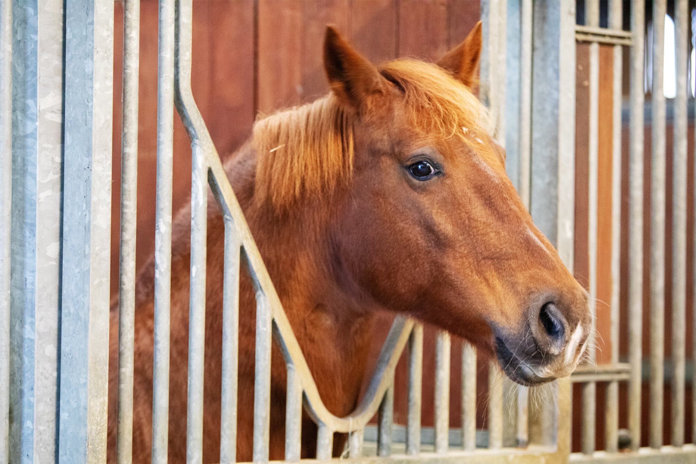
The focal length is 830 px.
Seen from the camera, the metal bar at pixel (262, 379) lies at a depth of 4.5 ft.
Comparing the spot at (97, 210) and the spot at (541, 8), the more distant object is the spot at (541, 8).
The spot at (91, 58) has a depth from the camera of 4.1 ft.
